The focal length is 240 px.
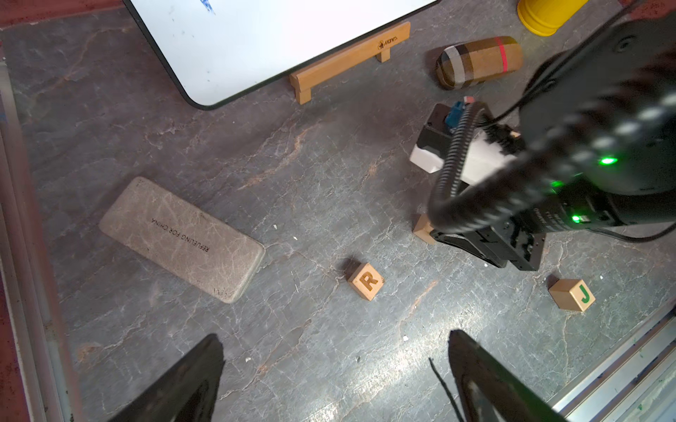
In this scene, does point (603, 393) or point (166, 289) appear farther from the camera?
point (603, 393)

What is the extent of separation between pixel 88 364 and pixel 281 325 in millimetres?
197

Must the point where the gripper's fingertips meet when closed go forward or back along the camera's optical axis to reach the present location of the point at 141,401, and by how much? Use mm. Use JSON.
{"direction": "back", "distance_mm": 32}

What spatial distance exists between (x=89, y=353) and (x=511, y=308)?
51.4 cm

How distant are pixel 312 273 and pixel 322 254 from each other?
0.088ft

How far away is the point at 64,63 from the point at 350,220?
0.430 meters

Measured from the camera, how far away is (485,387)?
0.072m

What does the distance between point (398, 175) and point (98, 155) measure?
0.394 meters

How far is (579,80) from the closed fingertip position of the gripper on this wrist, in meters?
0.177

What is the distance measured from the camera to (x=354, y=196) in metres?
0.336

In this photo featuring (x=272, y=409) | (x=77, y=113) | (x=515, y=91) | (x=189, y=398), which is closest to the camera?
(x=189, y=398)

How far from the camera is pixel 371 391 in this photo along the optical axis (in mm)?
282

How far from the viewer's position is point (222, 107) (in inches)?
13.22

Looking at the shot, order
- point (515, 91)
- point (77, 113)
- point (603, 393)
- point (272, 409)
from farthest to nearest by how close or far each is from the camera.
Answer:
point (515, 91), point (603, 393), point (77, 113), point (272, 409)

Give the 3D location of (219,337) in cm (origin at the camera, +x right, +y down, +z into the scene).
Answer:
(-13.1, 13.7, 27.0)

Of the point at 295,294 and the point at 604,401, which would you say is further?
the point at 604,401

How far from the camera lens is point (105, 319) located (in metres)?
0.257

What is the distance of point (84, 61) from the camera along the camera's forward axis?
32.0 centimetres

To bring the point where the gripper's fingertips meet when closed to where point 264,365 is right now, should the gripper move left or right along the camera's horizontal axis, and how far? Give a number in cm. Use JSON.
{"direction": "left", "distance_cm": 8.0}

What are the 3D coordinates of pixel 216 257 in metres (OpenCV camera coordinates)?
(-0.128, 0.049, 0.257)

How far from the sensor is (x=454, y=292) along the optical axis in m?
0.326

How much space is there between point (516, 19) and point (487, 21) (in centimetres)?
7.0

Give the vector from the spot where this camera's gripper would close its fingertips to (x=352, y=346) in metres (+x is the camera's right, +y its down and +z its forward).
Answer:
(0.021, 0.106, 0.195)

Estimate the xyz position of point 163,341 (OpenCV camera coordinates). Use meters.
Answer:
(-0.189, 0.137, 0.261)

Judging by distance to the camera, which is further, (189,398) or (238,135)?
(238,135)

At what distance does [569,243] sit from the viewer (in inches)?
14.71

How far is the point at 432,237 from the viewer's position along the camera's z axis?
0.324 m
